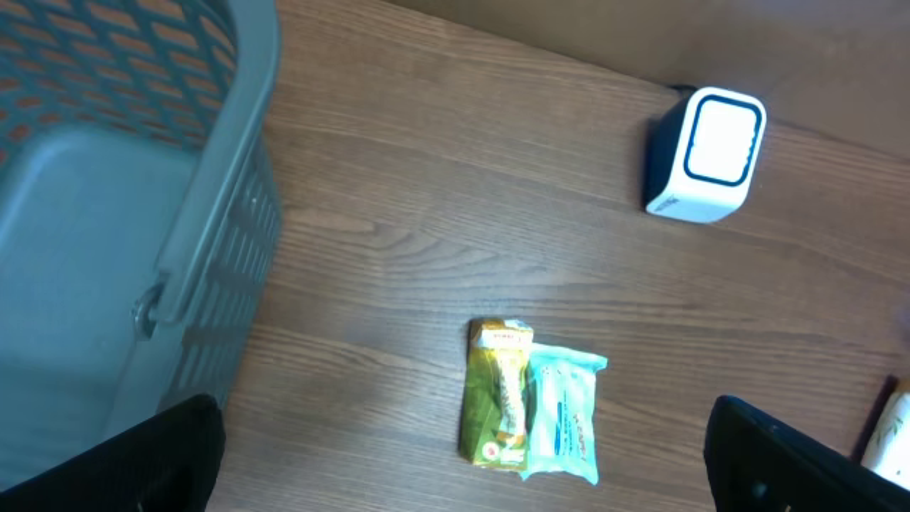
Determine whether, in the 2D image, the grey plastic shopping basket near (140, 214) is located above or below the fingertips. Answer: Above
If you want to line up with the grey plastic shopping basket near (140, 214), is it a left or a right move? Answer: left
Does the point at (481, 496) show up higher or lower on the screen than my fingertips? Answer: Lower
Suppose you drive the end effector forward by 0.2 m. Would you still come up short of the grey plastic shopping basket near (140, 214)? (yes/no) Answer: Yes
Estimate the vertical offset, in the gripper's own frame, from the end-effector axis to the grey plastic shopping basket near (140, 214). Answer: Down 0.078 m
